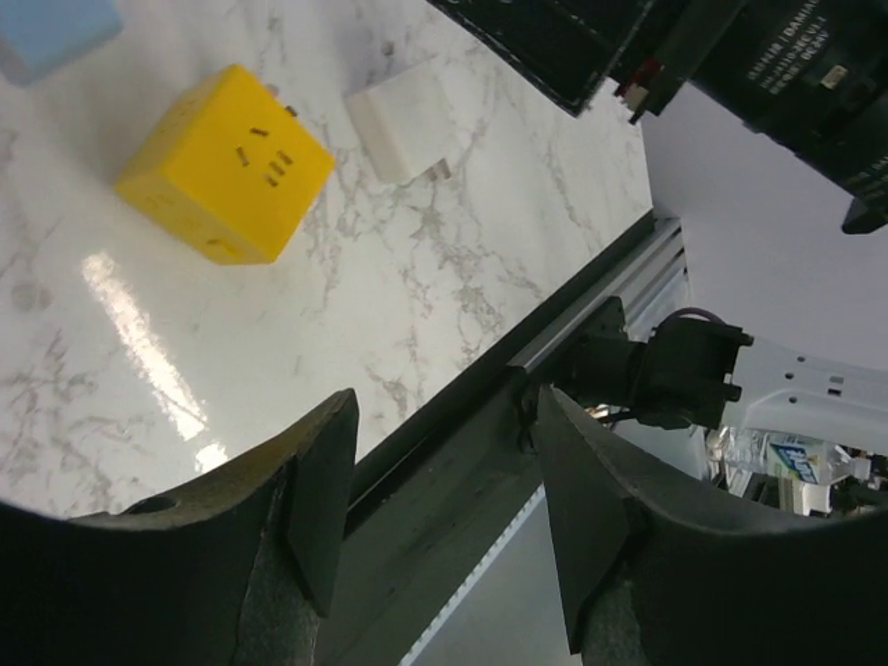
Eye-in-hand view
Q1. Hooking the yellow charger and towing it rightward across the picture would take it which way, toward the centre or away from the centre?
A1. Toward the centre.

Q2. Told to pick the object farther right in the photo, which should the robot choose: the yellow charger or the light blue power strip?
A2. The yellow charger.

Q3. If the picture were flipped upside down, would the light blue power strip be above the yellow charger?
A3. No.

